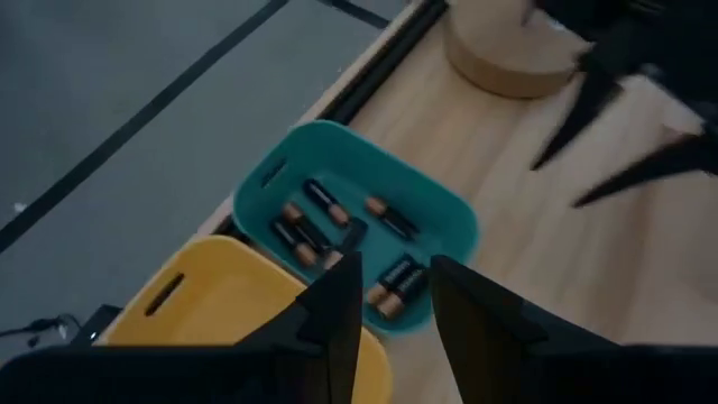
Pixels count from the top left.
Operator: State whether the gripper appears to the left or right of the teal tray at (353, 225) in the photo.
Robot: right
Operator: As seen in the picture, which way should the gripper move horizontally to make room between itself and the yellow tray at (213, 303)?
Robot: right
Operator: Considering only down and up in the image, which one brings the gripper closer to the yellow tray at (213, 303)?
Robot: down
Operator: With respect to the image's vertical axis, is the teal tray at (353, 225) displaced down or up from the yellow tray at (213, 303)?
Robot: up
